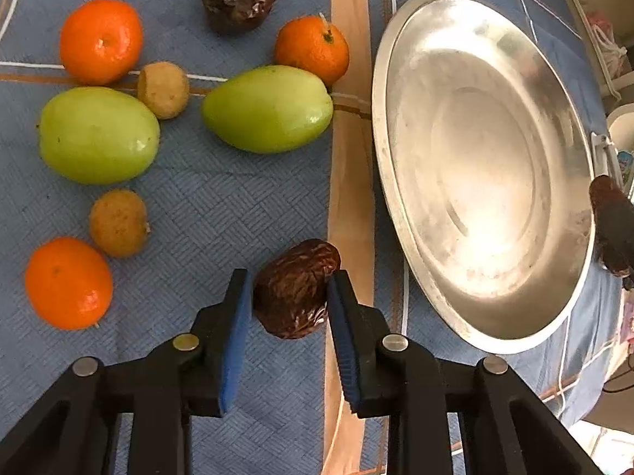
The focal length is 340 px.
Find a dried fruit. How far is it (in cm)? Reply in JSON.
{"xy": [290, 292], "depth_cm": 11.3}
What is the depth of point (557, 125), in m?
0.21
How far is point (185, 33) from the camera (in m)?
0.15
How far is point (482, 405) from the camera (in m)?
0.05
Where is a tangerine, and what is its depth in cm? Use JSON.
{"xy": [311, 45], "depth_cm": 14.1}
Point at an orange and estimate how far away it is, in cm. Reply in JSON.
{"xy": [67, 280], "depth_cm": 9.7}
